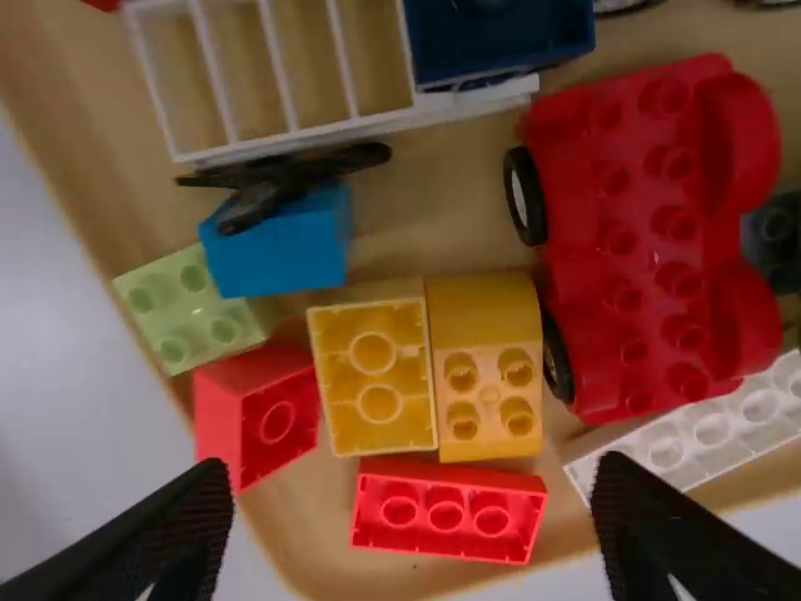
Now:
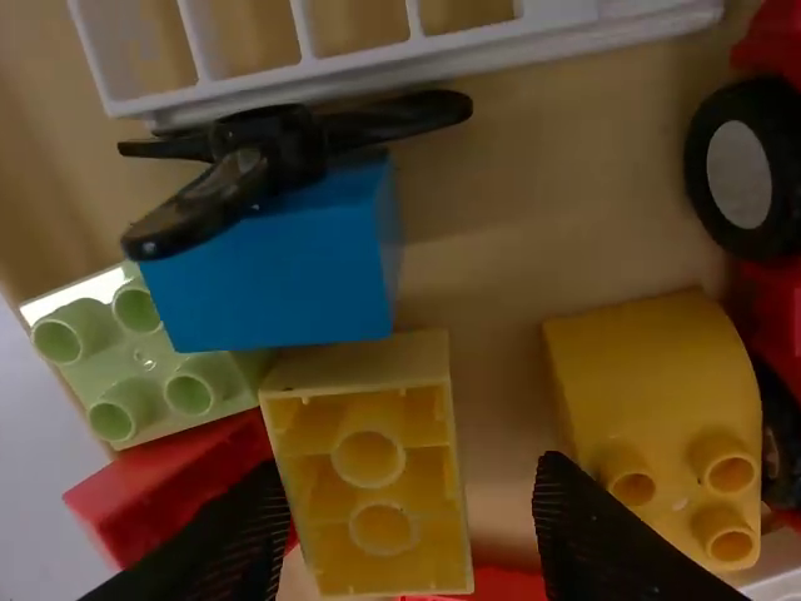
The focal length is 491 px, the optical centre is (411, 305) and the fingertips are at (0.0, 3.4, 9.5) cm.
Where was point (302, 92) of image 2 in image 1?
[290, 147]
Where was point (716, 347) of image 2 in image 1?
[516, 298]
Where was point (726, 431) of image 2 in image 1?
[520, 349]
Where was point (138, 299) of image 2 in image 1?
[194, 271]
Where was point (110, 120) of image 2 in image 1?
[173, 164]
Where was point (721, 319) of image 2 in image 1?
[524, 283]
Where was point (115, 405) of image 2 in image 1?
[175, 340]
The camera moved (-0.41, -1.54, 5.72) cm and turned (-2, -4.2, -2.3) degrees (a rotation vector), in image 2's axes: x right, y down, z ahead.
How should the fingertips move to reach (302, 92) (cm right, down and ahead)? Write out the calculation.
Same point in image 1: (290, 147)
Lens distortion: small
Corrected for the turn = (290, 147) rotated by (2, 4.2, 2.3) degrees = (333, 126)
Parallax in y = 126 - 92 = 34 px
Pixels from centre = 126 - 305 = -179 px
Depth = (focal length · move down - pixels from centre · move ahead) / parallax = (491 · (-1.54) - (-179) · 5.72) / 34 = (-756.14 - (-1023.88)) / 34 = 267.74 / 34 = 7.9 cm
Right of the camera = (x - centre x) · depth / focal length = (302 - 411) · 7.9 / 491 = -1.8 cm
Down from the camera = (y - centre y) · depth / focal length = (92 - 305) · 7.9 / 491 = -3.4 cm
From the fingertips = (right, down, depth) - fingertips = (-1.8, -3.4, 7.9) - (0.0, 3.4, 9.5) = (-1.8, -6.8, -1.6) cm
Between the fingers? no
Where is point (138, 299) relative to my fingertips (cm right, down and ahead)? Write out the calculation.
Same point in image 1: (194, 271)
Lens distortion: small
Corrected for the turn = (194, 271) rotated by (2, 4.2, 2.3) degrees = (237, 247)
Parallax in x = 237 - 138 = 99 px
Pixels from centre = 237 - 411 = -174 px
Depth = (focal length · move right - pixels from centre · move ahead) / parallax = (491 · (-0.41) - (-174) · 5.72) / 99 = (-201.31 - (-995.28)) / 99 = 793.97 / 99 = 8.0 cm
Right of the camera = (x - centre x) · depth / focal length = (138 - 411) · 8.0 / 491 = -4.4 cm
Down from the camera = (y - centre y) · depth / focal length = (299 - 305) · 8.0 / 491 = -0.1 cm
From the fingertips = (right, down, depth) - fingertips = (-4.4, -0.1, 8.0) - (0.0, 3.4, 9.5) = (-4.4, -3.5, -1.5) cm
Between the fingers? no
